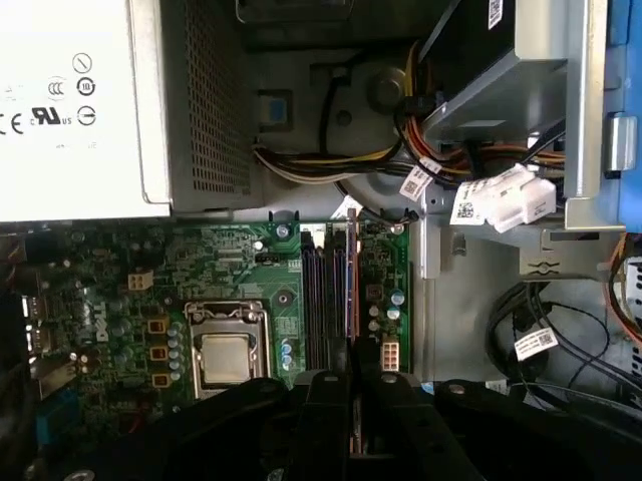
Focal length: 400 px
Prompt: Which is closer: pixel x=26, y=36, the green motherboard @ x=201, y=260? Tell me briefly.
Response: Pixel x=26, y=36 is closer to the camera.

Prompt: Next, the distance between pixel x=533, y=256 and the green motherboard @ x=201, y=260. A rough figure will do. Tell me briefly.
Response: The distance is about 0.19 metres.

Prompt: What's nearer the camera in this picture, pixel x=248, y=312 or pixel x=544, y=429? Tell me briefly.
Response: Pixel x=544, y=429, it seems.

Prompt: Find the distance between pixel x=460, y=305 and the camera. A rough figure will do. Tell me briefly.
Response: Around 0.27 metres.

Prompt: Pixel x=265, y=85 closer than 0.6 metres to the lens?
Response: yes

